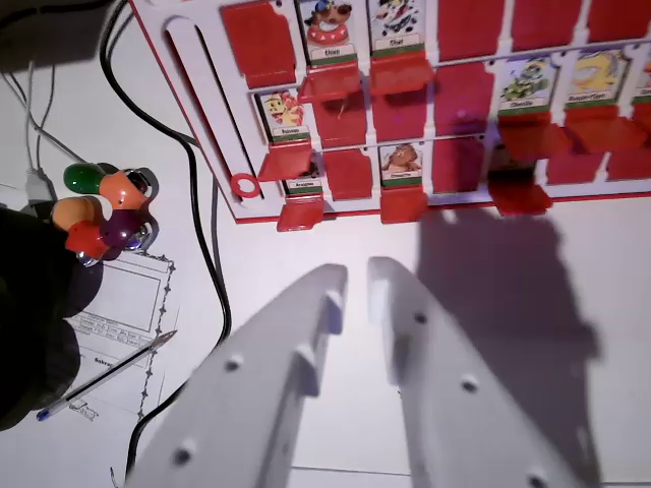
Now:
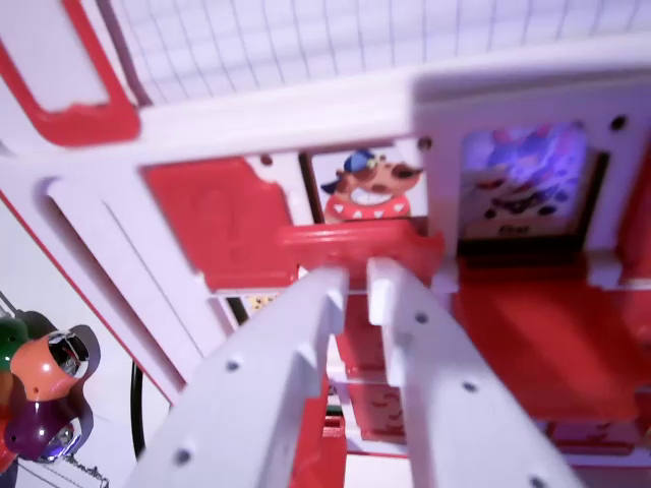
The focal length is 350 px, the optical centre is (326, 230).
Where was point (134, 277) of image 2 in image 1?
[207, 84]
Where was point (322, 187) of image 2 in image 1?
[305, 21]
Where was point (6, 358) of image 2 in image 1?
[96, 185]
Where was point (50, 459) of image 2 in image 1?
[131, 248]
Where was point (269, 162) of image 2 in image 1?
[280, 4]
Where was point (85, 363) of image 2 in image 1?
[150, 189]
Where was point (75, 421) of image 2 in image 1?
[147, 224]
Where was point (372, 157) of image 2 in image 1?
[328, 2]
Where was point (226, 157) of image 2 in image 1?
[260, 0]
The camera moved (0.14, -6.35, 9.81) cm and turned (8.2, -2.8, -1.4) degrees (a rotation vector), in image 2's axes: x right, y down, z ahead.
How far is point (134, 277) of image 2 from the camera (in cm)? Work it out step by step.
Same point in image 1: (207, 84)
Lens distortion: small
Corrected for the turn = (207, 84) rotated by (-8.2, 2.8, 1.4) degrees = (234, 139)
Parallax in y = 139 - 277 = -138 px
Pixels from centre = 139 - 230 = -91 px
Depth = (focal length × move down - pixels from centre × move ahead) / parallax = (350 × (-6.35) - (-91) × 9.81) / (-138) = (-2222.5 - (-892.71)) / (-138) = -1329.79 / (-138) = 9.6 cm
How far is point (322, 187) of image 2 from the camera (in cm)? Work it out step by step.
Same point in image 1: (305, 21)
Lens distortion: small
Corrected for the turn = (305, 21) rotated by (-8.2, 2.8, 1.4) degrees = (327, 84)
Parallax in y = 84 - 187 = -103 px
Pixels from centre = 84 - 230 = -146 px
Depth = (focal length × move down - pixels from centre × move ahead) / parallax = (350 × (-6.35) - (-146) × 9.81) / (-103) = (-2222.5 - (-1432.26)) / (-103) = -790.24 / (-103) = 7.7 cm
